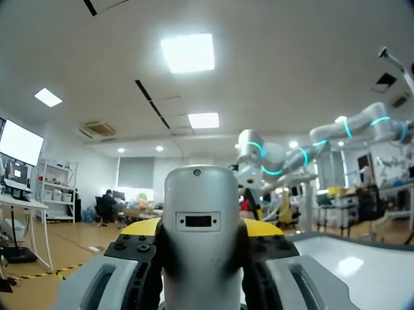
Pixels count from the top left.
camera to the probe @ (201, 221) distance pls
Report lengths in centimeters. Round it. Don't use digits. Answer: Eight centimetres.
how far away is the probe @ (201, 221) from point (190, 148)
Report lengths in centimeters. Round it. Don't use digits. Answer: Four hundred seventy-seven centimetres.
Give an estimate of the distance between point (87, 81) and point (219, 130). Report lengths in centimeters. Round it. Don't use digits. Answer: Three hundred ten centimetres.
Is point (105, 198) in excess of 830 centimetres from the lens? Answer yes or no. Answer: No.
